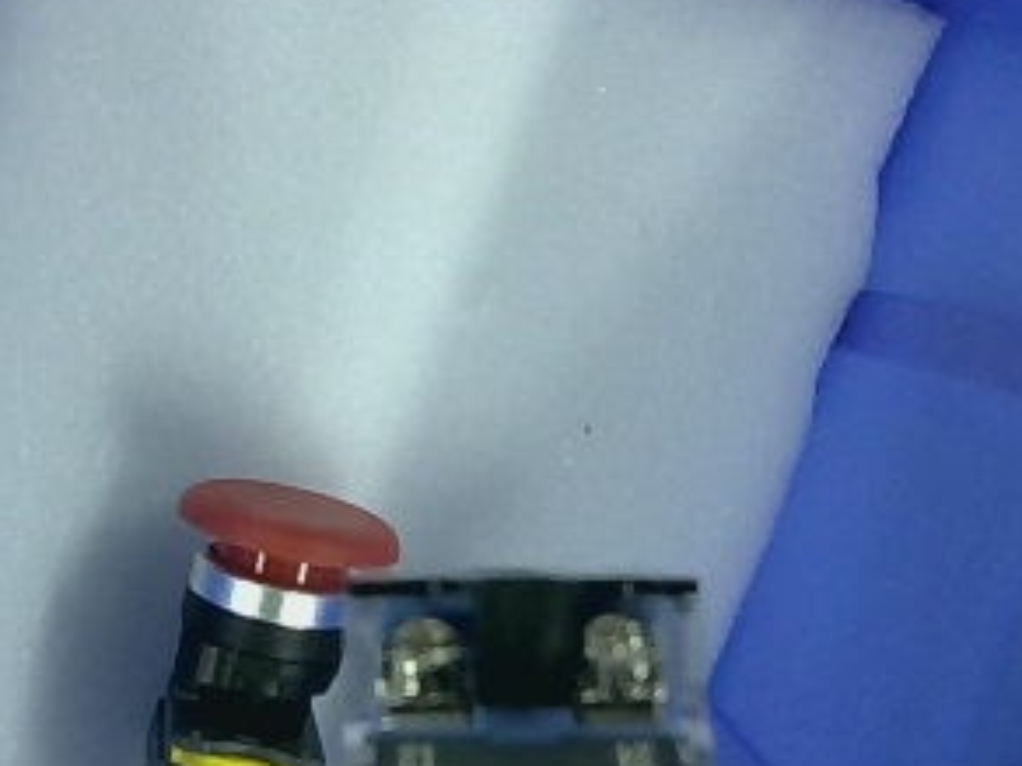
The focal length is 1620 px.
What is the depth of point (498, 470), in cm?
31.4
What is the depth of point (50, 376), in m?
0.303
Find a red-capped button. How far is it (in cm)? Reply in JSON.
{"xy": [278, 533], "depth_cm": 27.3}
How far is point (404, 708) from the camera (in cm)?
14.8
